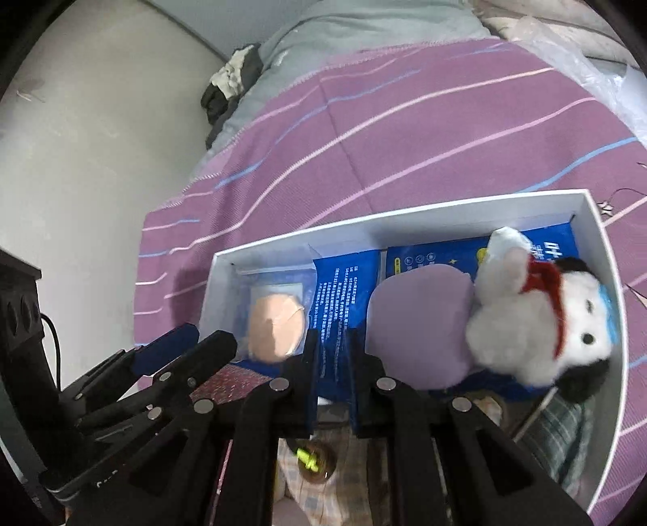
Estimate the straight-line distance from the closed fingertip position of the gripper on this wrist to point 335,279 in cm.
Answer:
4.4

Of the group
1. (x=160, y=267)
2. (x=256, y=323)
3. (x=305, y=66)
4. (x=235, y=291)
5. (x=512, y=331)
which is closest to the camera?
(x=512, y=331)

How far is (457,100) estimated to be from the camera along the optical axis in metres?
0.12

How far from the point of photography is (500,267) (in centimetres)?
8.2

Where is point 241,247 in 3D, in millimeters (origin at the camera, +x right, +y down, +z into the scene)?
(-63, -17, 170)

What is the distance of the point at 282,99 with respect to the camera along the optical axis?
210 millimetres

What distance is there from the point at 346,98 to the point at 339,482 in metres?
0.25

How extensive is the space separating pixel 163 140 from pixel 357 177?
57.0 cm

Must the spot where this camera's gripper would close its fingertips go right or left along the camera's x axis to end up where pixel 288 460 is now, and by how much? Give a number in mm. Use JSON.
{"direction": "left", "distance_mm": 22}

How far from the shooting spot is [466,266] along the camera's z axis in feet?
0.40

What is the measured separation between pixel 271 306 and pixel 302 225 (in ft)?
0.20

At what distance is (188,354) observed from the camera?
114 millimetres

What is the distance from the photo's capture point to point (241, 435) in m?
0.05

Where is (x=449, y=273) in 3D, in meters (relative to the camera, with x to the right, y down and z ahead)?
(0.059, 0.001, 0.111)

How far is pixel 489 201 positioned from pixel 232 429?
0.14 metres

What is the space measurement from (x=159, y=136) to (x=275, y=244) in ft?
1.82

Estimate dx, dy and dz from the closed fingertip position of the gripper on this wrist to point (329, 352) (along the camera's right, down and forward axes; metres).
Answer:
(-0.001, 0.012, 0.013)

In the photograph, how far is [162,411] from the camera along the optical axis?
0.07 meters

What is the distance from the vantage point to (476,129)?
0.12 m

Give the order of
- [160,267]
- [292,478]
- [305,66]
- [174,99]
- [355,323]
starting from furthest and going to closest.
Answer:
[174,99] > [305,66] > [160,267] > [355,323] > [292,478]

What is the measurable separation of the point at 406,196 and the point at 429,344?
87 millimetres

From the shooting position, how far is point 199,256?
212mm

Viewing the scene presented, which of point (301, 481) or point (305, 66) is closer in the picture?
point (301, 481)

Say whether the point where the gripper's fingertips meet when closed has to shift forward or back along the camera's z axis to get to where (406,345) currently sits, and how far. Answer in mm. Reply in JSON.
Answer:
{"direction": "back", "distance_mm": 21}

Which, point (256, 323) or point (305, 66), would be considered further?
point (305, 66)

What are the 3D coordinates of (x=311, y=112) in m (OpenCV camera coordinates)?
(-0.016, -0.137, 0.183)

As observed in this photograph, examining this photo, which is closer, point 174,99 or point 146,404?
point 146,404
